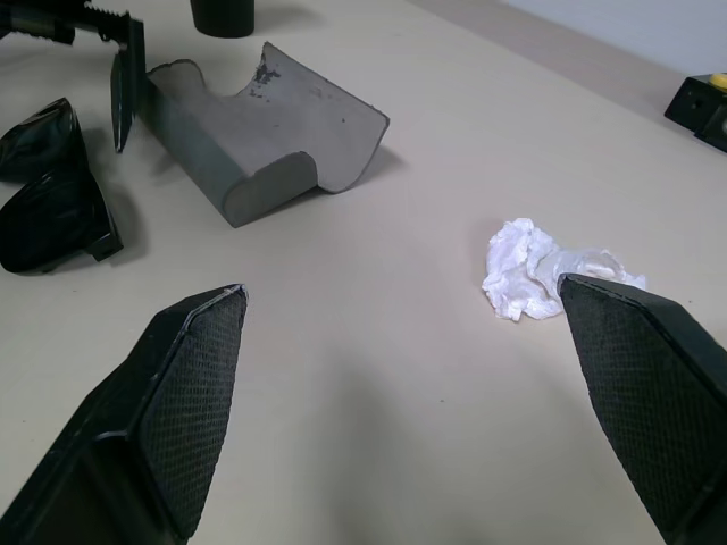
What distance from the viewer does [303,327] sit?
0.646ft

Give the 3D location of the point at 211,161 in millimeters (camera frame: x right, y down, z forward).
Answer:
(-78, -57, 234)

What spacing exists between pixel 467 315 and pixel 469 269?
0.033 meters

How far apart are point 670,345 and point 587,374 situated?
27 millimetres

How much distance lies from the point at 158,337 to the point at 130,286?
153mm

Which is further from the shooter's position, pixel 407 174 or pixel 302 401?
pixel 407 174

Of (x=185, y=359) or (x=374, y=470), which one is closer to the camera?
(x=185, y=359)

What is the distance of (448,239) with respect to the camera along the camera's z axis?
0.254 meters

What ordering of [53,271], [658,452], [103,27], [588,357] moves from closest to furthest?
[658,452]
[588,357]
[53,271]
[103,27]

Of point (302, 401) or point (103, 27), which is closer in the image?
point (302, 401)

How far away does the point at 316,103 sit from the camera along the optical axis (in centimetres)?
29.7

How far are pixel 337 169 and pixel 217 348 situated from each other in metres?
0.212

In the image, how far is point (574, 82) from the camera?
47.6 cm

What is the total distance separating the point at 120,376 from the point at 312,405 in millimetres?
114

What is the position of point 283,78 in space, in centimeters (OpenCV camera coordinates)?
(-5.4, -13.6, 31.5)

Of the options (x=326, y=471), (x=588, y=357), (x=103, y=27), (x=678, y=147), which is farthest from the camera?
(x=678, y=147)

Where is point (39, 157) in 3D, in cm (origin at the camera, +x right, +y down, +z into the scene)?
(-17.6, -6.3, 24.2)

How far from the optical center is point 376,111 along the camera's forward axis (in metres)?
0.274

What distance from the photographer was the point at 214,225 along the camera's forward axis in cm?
24.0

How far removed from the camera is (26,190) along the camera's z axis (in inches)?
8.49

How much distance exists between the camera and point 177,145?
0.831 ft

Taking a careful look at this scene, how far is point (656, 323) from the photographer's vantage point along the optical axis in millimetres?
69

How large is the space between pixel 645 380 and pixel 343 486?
0.109 meters
